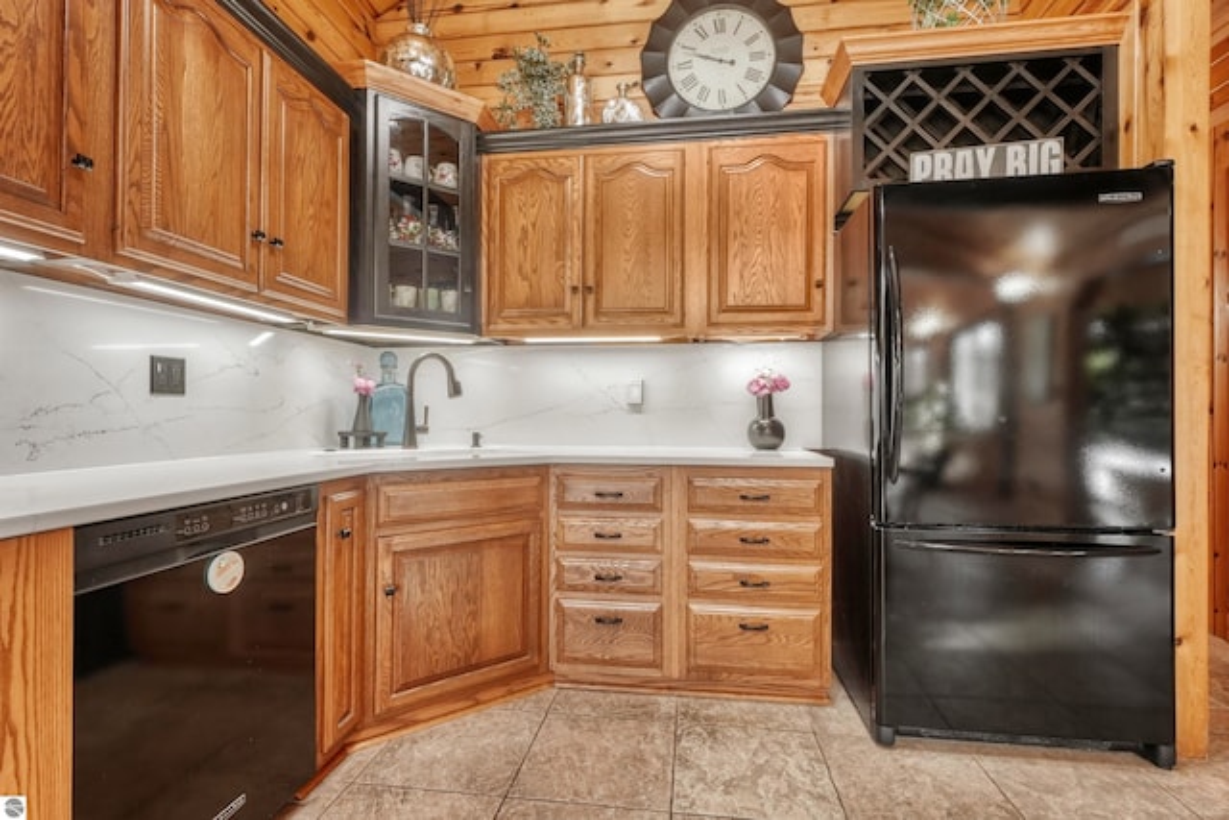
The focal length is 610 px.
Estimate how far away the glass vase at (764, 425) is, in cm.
254.5
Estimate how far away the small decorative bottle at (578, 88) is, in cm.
276.2
